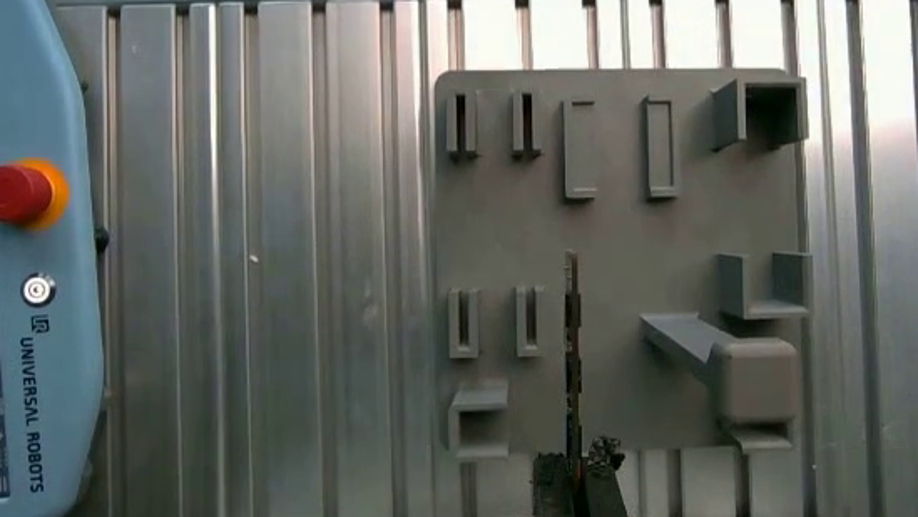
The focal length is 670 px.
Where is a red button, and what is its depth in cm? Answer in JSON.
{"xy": [24, 189], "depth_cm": 32.2}
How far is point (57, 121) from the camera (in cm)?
34.1
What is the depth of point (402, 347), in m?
0.378
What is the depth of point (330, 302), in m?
0.378
